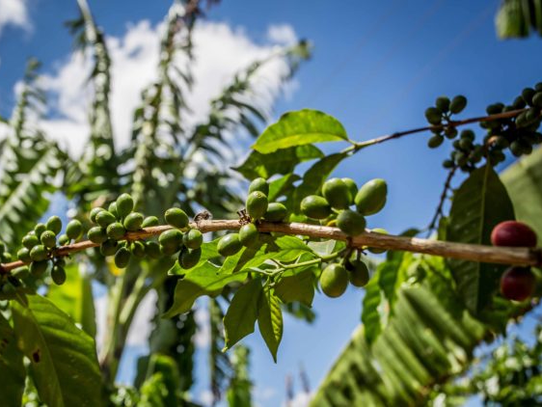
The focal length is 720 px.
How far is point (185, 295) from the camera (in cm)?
30.1
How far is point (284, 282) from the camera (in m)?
0.294
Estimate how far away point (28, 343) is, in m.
0.353
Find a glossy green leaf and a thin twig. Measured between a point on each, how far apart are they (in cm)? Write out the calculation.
Glossy green leaf: pixel (475, 230), depth ≈ 36.8 cm
Thin twig: pixel (442, 200), depth ≈ 39.3 cm
Gap across the image ≈ 1.7 cm
Depth gap = 39.3 − 36.8 = 2.5 cm
Straight-line distance = √(gap across the image² + depth gap²) = √(1.7² + 2.5²) = 3.0 cm
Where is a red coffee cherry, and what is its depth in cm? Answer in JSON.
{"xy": [513, 234], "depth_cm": 20.6}
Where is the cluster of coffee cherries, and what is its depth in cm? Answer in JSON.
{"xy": [343, 202], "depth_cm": 25.5}
